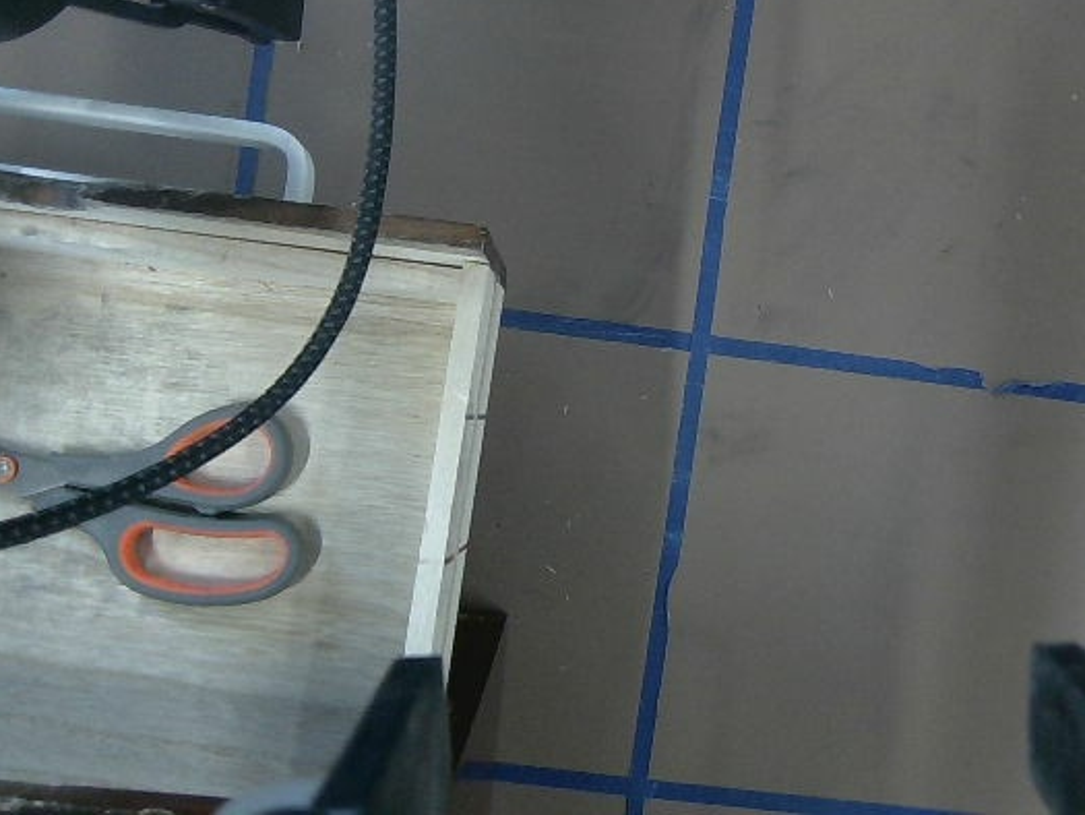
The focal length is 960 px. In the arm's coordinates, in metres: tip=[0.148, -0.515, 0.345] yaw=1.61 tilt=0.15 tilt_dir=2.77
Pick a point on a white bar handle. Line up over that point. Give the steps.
White bar handle: at (19, 102)
Going straight down, the gripper lands at: (649, 456)
Error right in the picture ≈ -0.237 m
Error up in the picture ≈ 0.152 m
Picture right, in the arm's axes = (cos(yaw), sin(yaw)) = (cos(1.61), sin(1.61)) = (-0.039, 0.999)
Picture up, in the arm's axes = (-sin(yaw), cos(yaw)) = (-0.999, -0.039)
Move = error right × picture right + error up × picture up = -0.237 × (-0.039, 0.999) + 0.152 × (-0.999, -0.039) = (-0.143, -0.243) m
Target = tip + move = (0.148, -0.515) + (-0.143, -0.243) = (0.005, -0.758) m
Distance to move = √((-0.143)² + (-0.243)²) = 0.282 m
Lined up already (within 0.02 m)? 0.282 ≥ 0.02, so no
